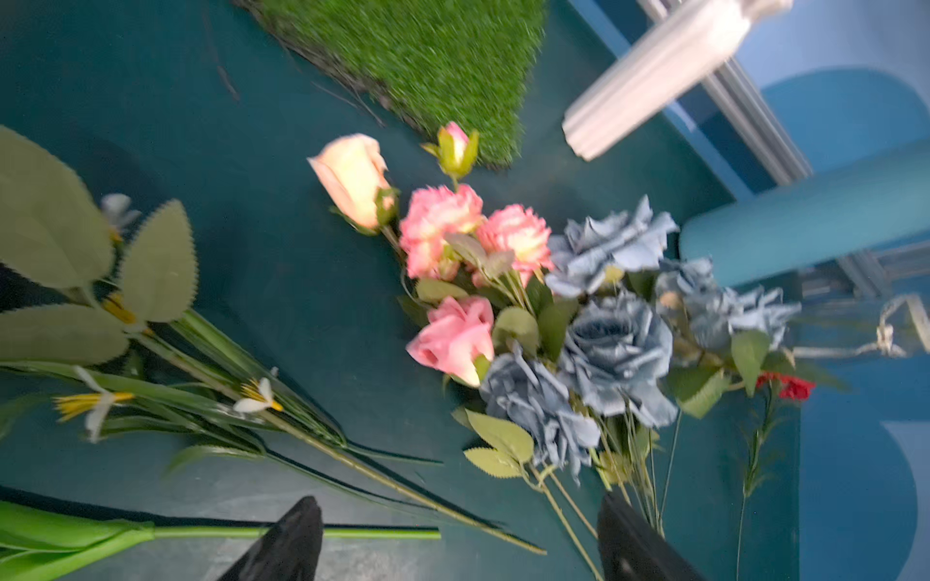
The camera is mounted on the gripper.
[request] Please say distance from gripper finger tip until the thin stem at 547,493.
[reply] 21.7 centimetres
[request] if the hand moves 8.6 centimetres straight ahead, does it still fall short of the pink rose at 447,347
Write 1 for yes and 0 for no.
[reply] 1
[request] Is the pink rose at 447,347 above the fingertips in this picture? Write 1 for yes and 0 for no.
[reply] 1
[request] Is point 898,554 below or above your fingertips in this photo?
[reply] below
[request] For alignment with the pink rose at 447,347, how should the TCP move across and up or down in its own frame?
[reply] 0.7 centimetres to the left, 2.3 centimetres down
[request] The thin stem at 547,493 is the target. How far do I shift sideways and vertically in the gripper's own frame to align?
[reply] 7.6 centimetres to the right, 16.4 centimetres down
